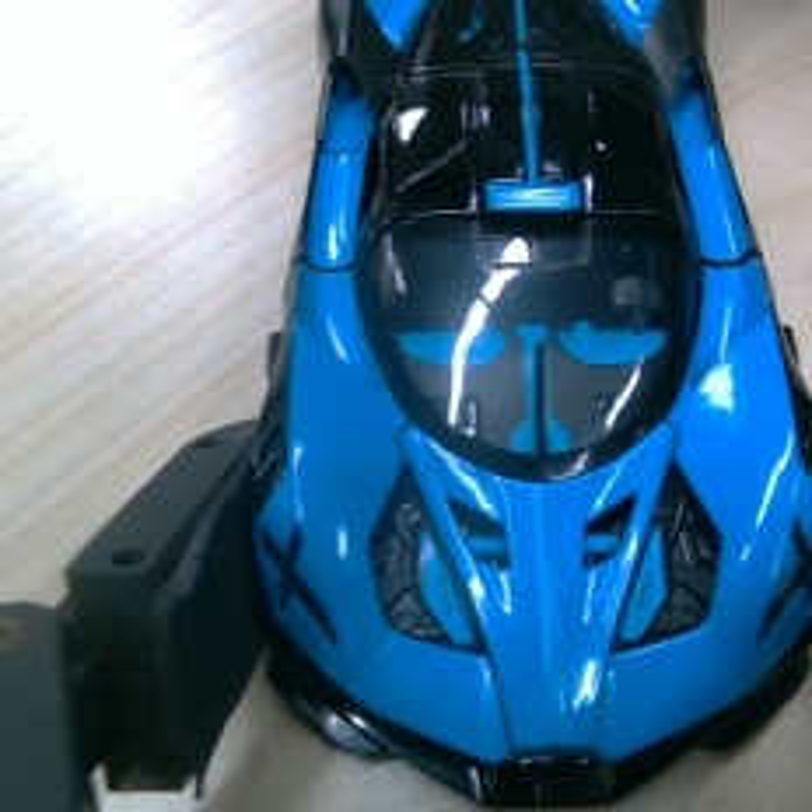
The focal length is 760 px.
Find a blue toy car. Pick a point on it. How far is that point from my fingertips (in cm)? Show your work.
Where the fingertips would meet: at (527, 470), depth ≈ 11.4 cm
Blue toy car: at (547, 526), depth ≈ 7.7 cm
Ahead = object depth - fingertip depth = 7.7 - 11.4 = -3.7 cm
Right of the fingertips ≈ -0.1 cm
Down from the fingertips ≈ 0.3 cm
Total distance = sqrt(ahead^2 + right^2 + down^2) = sqrt((-3.7)^2 + (-0.1)^2 + 0.3^2) = 3.7 cm
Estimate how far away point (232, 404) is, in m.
0.120
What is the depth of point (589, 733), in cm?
7.1
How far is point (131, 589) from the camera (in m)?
0.062
